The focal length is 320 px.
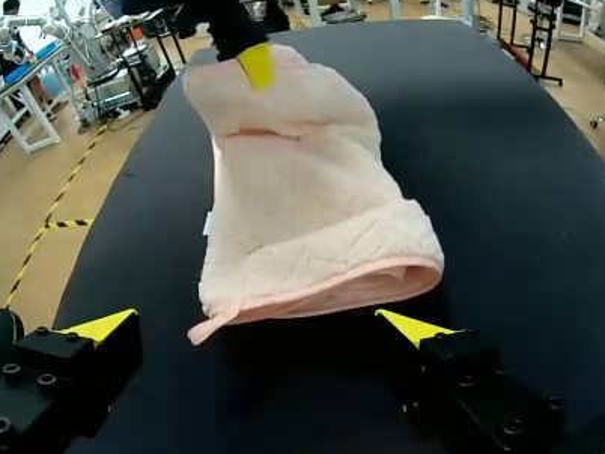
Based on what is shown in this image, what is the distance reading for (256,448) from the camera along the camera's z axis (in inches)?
7.19

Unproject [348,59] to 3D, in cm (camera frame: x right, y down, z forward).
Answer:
(8.9, -28.7, 49.7)

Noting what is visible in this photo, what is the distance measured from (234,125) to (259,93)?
0.117 ft

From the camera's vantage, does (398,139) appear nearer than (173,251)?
No

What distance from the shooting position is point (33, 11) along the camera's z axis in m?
2.341

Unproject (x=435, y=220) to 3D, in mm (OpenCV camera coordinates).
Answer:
(125, -4, 280)

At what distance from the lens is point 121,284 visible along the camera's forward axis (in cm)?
27.9

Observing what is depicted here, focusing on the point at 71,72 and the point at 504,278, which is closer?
the point at 504,278

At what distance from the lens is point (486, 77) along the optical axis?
41.9cm

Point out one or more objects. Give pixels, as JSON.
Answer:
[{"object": "towel", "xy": [306, 197]}]

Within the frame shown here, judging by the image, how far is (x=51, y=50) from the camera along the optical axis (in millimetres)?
1994

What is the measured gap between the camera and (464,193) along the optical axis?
0.958ft

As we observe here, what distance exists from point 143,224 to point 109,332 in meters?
0.275

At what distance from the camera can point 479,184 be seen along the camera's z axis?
0.297m

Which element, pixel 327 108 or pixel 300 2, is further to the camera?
pixel 300 2

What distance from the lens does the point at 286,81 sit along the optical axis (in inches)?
9.63

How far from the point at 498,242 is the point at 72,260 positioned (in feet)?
5.494

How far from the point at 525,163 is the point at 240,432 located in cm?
38.8
